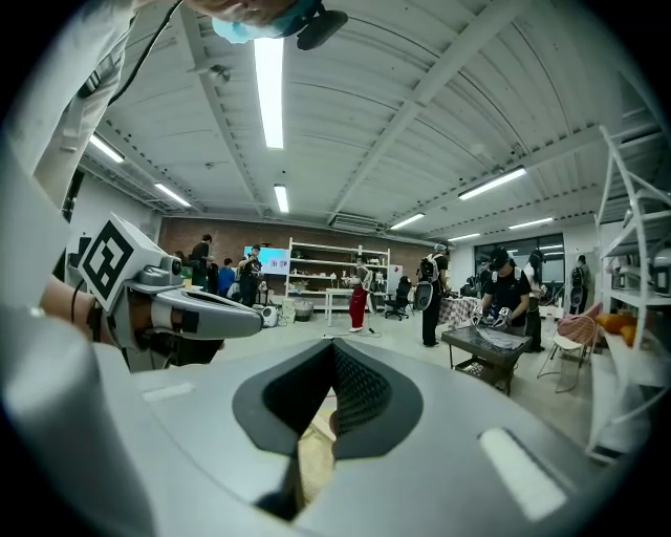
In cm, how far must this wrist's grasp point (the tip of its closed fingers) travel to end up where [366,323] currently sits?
376.2

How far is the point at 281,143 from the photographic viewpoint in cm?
145.0

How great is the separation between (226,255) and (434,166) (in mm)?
5381

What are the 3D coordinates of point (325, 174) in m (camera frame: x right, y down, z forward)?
(-0.188, -1.614, 2.691)

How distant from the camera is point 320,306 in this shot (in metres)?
4.295

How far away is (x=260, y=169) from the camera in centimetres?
248.9

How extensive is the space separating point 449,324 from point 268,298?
4.341 metres

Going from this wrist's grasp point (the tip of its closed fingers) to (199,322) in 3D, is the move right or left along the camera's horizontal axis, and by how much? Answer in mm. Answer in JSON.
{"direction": "left", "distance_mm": 106}

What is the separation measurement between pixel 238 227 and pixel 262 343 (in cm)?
365.5

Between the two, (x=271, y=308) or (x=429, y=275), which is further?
(x=271, y=308)

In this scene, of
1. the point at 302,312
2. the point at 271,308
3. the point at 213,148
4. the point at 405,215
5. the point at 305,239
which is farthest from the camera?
the point at 305,239

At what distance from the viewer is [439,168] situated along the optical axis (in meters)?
2.077

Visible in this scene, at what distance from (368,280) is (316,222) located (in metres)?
2.799

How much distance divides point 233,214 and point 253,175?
2.229 metres

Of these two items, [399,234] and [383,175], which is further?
[399,234]

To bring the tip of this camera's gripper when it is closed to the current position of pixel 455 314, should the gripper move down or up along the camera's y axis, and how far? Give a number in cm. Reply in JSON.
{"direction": "down", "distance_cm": 79.3}

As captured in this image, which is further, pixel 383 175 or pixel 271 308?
pixel 271 308

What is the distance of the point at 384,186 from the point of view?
287.9 centimetres

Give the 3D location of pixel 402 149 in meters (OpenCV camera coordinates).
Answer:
(0.933, -1.589, 1.856)

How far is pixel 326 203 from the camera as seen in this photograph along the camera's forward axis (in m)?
3.949

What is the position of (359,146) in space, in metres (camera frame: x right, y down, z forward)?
(0.328, -1.634, 1.926)

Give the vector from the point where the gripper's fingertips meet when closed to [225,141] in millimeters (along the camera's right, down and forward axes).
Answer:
(-1441, -1654, 1421)

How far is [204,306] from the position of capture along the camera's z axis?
4.33 inches

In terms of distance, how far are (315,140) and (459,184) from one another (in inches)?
104.44

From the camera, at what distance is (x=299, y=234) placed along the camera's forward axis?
4.707 m

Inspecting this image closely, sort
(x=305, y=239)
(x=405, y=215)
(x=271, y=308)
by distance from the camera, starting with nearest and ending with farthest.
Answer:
(x=271, y=308) < (x=405, y=215) < (x=305, y=239)

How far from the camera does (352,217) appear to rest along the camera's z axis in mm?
4311
